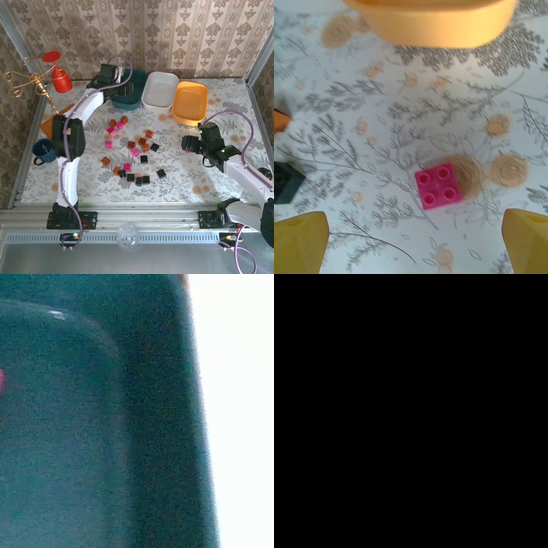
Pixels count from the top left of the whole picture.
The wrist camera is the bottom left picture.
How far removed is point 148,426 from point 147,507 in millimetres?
43

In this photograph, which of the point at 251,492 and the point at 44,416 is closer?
the point at 44,416

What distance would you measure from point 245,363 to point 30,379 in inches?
5.87

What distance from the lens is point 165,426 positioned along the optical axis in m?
0.227

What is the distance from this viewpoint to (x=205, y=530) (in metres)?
0.185

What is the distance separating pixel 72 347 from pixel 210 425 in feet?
0.350

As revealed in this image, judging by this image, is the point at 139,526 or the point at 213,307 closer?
the point at 139,526

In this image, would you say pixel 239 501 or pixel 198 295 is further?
pixel 239 501

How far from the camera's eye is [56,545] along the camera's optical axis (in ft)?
0.720

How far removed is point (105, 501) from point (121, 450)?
0.104ft

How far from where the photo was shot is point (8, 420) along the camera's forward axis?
0.786 ft

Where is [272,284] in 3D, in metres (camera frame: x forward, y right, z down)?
(0.314, 0.084, -0.079)

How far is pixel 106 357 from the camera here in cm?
27.8

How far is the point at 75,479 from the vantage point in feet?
0.787

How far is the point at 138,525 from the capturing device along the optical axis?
0.761 ft

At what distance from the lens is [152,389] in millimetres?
244

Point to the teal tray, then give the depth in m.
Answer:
[25,530], 0.216 m

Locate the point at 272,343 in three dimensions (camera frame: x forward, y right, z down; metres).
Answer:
(0.338, 0.092, -0.045)
